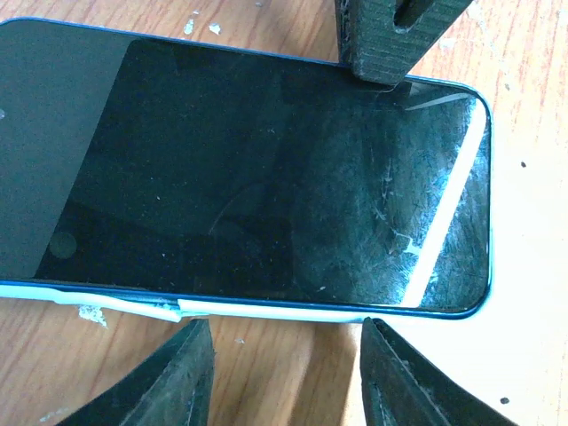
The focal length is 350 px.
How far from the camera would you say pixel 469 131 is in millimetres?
107

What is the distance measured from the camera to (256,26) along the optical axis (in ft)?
0.412

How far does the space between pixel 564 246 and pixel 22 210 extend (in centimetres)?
16.7

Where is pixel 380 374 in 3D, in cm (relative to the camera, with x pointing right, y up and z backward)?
(2.2, -3.6, -7.7)

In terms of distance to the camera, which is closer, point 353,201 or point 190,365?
point 190,365

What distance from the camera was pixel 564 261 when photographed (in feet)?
0.385

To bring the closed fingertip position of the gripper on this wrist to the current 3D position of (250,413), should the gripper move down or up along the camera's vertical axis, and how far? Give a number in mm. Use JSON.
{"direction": "down", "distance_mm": 20}

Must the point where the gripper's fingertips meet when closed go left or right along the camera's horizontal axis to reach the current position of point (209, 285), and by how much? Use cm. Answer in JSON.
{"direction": "left", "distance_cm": 2.0}

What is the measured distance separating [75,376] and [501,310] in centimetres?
12.8

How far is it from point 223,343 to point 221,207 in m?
0.039

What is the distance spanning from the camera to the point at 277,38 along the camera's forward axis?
0.411 ft

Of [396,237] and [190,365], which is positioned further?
[396,237]

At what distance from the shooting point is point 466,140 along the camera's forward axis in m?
0.107

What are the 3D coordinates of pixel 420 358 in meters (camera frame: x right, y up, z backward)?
(0.027, -0.029, -0.068)

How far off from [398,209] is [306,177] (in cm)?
2.8

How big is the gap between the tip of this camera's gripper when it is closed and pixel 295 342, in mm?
7

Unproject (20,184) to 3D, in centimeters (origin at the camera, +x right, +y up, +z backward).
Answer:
(-6.7, 0.8, -8.9)

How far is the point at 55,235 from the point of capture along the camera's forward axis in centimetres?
8.8

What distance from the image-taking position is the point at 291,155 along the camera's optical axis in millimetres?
99

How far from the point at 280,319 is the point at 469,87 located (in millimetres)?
94

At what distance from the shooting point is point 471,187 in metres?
0.104

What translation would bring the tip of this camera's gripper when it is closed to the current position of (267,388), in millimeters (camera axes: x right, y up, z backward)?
(-5, -14, -2)

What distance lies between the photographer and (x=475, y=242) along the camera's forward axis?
101 mm

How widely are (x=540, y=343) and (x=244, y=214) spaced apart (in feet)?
0.336
